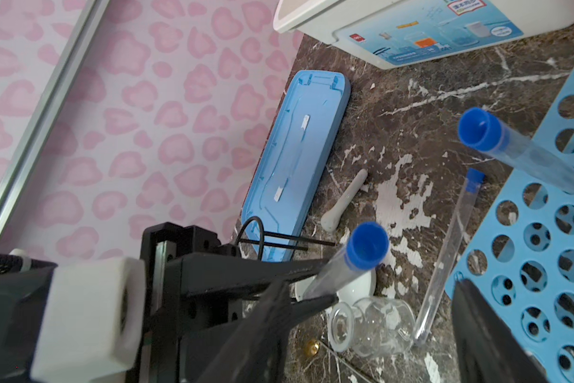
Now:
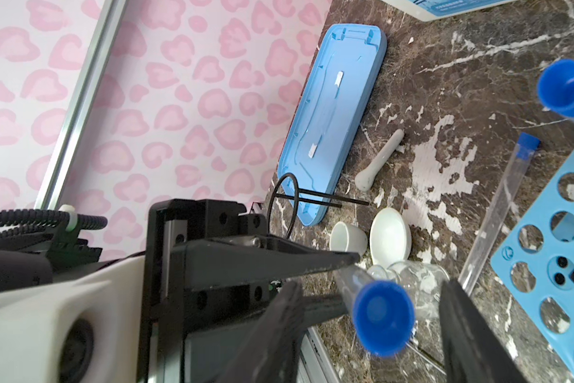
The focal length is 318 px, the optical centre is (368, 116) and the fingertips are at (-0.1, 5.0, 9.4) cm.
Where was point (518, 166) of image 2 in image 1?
[468, 198]
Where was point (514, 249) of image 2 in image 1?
[463, 273]
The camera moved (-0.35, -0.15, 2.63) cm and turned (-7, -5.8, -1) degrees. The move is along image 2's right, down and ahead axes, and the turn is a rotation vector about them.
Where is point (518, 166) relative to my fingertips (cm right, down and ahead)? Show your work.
In image 1: (468, 198)
Lens distortion: small
With the camera's turn undone = (468, 198) rotated by (7, 5.8, 1) degrees = (501, 162)
Shift in x = 501 - 518 = -17 px
Pixels from centre = 501 - 368 = 133 px
Depth = (focal length * move right - pixels from centre * move ahead) / shift = (318 * (-0.35) - 133 * 2.63) / (-17) = (-111.3 - 349.79) / (-17) = -461.09 / (-17) = 27.1 cm
Right of the camera ~ 12.9 cm
Down from the camera ~ 4.0 cm
Offset = (right, down, depth) - fingertips = (12.9, 4.0, 27.1) - (-0.1, 5.0, 9.4) = (13.0, -1.0, 17.7) cm
Between the fingers? no
